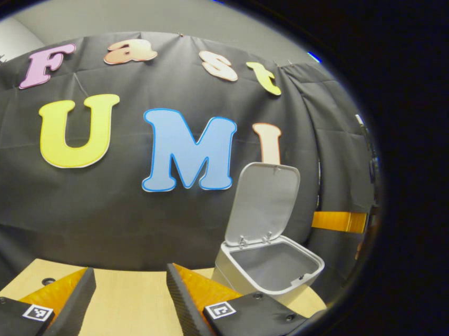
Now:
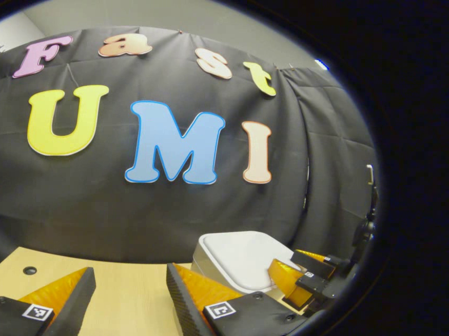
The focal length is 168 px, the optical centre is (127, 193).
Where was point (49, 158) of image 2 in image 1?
[64, 170]
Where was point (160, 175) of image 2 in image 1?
[177, 183]
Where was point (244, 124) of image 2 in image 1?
[254, 126]
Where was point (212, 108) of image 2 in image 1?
[223, 112]
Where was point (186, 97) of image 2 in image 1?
[196, 102]
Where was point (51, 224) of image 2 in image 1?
[69, 236]
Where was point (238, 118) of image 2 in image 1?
[249, 120]
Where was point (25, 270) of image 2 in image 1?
[43, 281]
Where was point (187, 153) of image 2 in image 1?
[202, 160]
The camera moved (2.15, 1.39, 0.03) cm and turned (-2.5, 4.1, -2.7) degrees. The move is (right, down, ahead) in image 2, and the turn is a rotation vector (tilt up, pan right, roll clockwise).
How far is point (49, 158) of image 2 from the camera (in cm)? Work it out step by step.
Match in image 1: (64, 170)
Lens distortion: too large to triangulate
Estimated depth ≈ 56.9 cm
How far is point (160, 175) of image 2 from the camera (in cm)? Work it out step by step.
Match in image 1: (177, 183)
Lens distortion: small
Without the rotation = (177, 183) rotated by (2.5, -4.1, 2.7) degrees = (165, 178)
Parallax in x = 165 - 160 = 5 px, too small to triangulate
Estimated depth ≈ 59.1 cm
